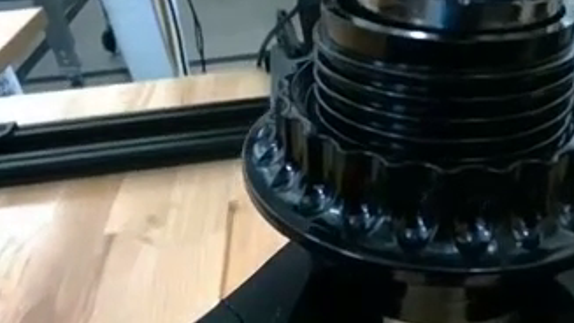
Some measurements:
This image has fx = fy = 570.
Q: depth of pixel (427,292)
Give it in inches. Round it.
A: Pixel (427,292) has a depth from the camera of 3 in.
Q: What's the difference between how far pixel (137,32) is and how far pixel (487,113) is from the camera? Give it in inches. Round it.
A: Along the optical axis, pixel (137,32) lies beyond pixel (487,113) by 86 in.
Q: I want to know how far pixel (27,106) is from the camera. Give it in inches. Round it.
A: From where the picture was taken, pixel (27,106) is about 25 in away.
